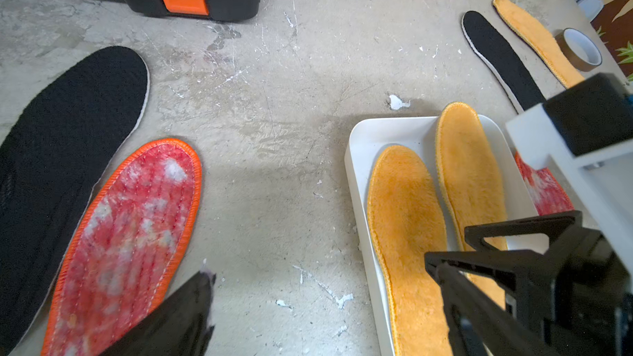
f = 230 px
can u tell if the fuzzy orange-yellow insole near (x=405, y=219) is left or right of gripper right
Checking: how far is the fuzzy orange-yellow insole near (x=405, y=219) from my camera right now? (in centimeters) 22.3
